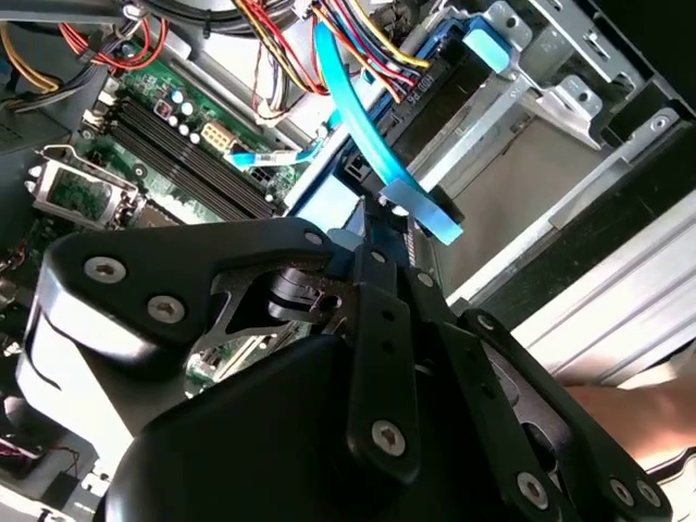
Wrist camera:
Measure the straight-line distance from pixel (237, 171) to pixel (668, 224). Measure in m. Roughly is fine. I get 0.34 metres.
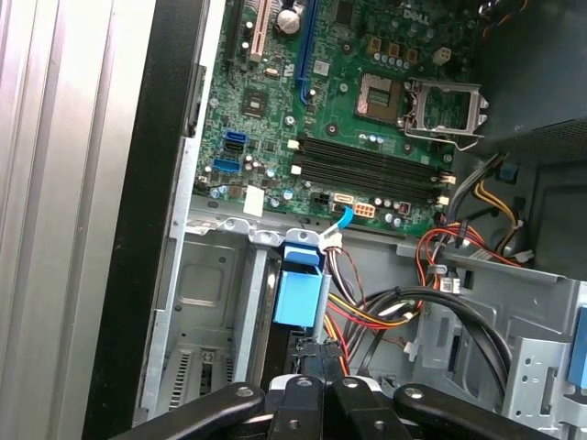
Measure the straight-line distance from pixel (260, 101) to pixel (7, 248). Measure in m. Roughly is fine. I get 0.25 metres.
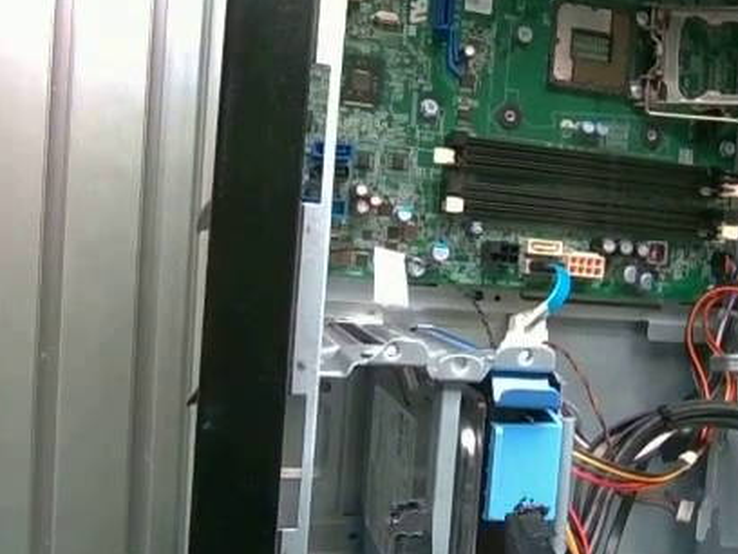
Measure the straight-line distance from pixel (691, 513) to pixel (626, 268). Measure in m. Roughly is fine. I get 0.14 metres.
